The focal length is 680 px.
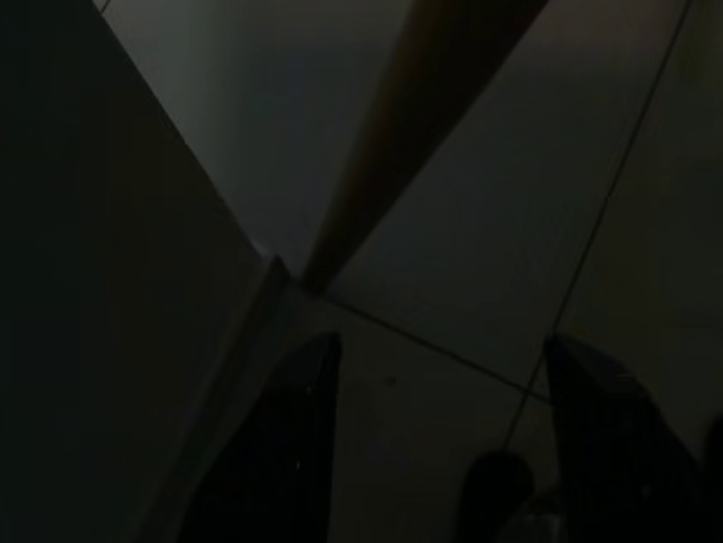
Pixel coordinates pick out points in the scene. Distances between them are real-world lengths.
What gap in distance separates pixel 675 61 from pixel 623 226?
0.683ft

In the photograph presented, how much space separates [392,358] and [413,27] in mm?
425

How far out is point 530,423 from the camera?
66.1 centimetres

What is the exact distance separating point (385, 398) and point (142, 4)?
51.4 centimetres

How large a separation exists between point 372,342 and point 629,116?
0.378 meters

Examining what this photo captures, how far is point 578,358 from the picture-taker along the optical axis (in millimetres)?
94

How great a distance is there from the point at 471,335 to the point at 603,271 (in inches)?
6.19

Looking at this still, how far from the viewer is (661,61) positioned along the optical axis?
740 millimetres

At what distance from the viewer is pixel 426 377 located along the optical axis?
0.669 m

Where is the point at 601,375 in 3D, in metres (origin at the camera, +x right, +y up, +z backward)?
(0.033, -0.014, -0.089)

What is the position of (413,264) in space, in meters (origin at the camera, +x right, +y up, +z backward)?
(0.054, 0.007, -0.691)

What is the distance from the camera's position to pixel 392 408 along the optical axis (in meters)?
0.662

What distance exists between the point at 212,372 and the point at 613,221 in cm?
43.6

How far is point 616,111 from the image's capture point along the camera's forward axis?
727mm

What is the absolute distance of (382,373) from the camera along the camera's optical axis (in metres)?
0.669

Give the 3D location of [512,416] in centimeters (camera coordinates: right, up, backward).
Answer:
(15.1, -14.4, -66.2)

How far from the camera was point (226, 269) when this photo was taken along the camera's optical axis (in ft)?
1.660

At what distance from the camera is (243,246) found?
20.63 inches
